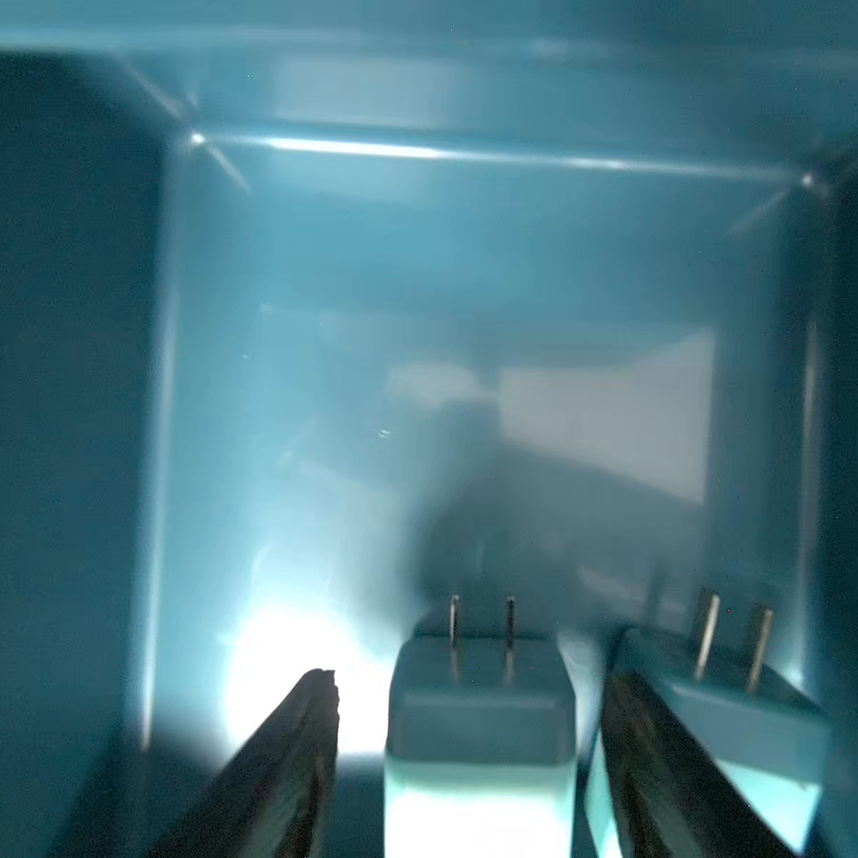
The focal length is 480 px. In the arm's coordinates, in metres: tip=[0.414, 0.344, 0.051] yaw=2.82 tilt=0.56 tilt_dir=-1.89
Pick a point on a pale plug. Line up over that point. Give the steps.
Pale plug: pixel (480, 698)
Going straight down, the gripper lands at: (482, 680)
Error right in the image ≈ 0.000 m
Error up in the image ≈ -0.003 m
Image right, in the arm's axes = (cos(yaw), sin(yaw)) = (cos(2.82), sin(2.82)) = (-0.949, 0.316)
Image up, in the arm's axes = (-sin(yaw), cos(yaw)) = (-0.316, -0.949)
Move = error right × image right + error up × image up = 0.000 × (-0.949, 0.316) + (-0.003) × (-0.316, -0.949) = (0.001, 0.003) m
Target = tip + move = (0.414, 0.344) + (0.001, 0.003) = (0.415, 0.347) m
Distance to move = √(0.001² + 0.003²) = 0.003 m
Lined up before moving (within 0.02 m)? 0.003 < 0.02, so yes
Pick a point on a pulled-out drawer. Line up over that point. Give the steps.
Pulled-out drawer: pixel (33, 373)
Going straight down, the gripper lands at: (482, 680)
Error right in the image ≈ -0.089 m
Error up in the image ≈ 0.059 m
Image right, in the arm's axes = (cos(yaw), sin(yaw)) = (cos(2.82), sin(2.82)) = (-0.949, 0.316)
Image up, in the arm's axes = (-sin(yaw), cos(yaw)) = (-0.316, -0.949)
Move = error right × image right + error up × image up = -0.089 × (-0.949, 0.316) + 0.059 × (-0.316, -0.949) = (0.066, -0.084) m
Target = tip + move = (0.414, 0.344) + (0.066, -0.084) = (0.480, 0.260) m
Distance to move = √(0.066² + (-0.084)²) = 0.107 m
Lined up before moving (within 0.02 m)? 0.107 ≥ 0.02, so no
